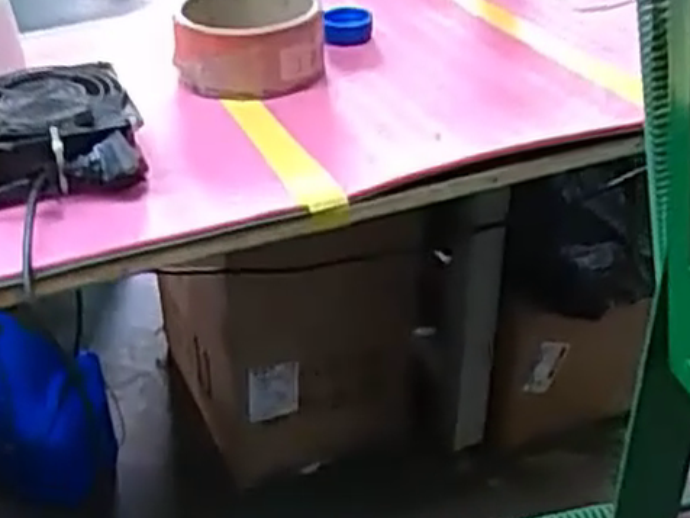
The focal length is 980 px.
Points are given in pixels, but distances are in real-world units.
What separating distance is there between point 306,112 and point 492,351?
728 millimetres

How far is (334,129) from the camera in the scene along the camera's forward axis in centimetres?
75.3

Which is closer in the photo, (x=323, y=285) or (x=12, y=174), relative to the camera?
(x=12, y=174)

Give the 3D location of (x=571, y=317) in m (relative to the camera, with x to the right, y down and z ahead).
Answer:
(0.303, 0.080, 1.338)

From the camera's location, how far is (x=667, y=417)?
0.490m

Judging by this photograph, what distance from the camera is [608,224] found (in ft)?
4.161

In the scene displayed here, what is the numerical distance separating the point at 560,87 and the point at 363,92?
0.160 metres

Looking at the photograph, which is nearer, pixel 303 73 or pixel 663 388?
pixel 663 388

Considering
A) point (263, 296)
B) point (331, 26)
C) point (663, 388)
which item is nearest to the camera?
point (663, 388)

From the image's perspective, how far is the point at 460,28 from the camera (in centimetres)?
92.5

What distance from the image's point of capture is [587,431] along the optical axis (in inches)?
56.28

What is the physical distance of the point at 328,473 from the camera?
146.5 cm

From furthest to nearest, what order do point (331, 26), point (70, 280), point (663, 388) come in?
1. point (331, 26)
2. point (70, 280)
3. point (663, 388)

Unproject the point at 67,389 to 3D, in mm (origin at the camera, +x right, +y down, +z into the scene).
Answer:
(-370, 174, 1282)

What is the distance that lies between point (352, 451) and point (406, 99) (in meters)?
0.783

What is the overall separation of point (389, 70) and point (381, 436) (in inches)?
29.75

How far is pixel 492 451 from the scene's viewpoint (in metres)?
1.473

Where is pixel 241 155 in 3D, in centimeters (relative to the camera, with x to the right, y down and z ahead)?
(-7.6, -7.3, 71.8)

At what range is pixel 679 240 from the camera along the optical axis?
0.423 meters

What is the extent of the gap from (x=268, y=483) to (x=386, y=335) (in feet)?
0.941

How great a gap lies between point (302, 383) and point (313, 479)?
167 mm

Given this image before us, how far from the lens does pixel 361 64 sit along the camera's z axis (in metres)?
0.863

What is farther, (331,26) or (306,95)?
(331,26)
